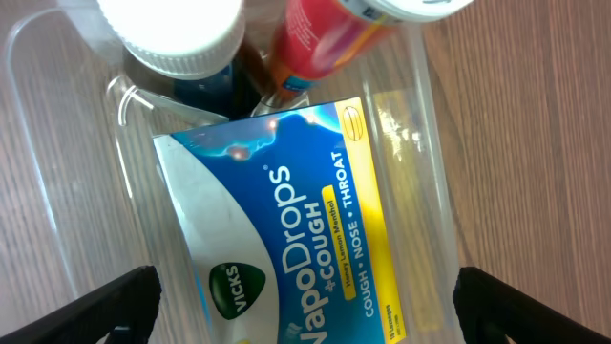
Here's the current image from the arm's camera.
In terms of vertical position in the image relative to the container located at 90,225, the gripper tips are further down.
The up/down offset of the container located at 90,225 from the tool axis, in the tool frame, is 0.026 m down.
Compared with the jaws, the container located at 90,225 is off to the left.
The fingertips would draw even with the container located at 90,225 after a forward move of 0.067 m.
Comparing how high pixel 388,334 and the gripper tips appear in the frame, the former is lower.
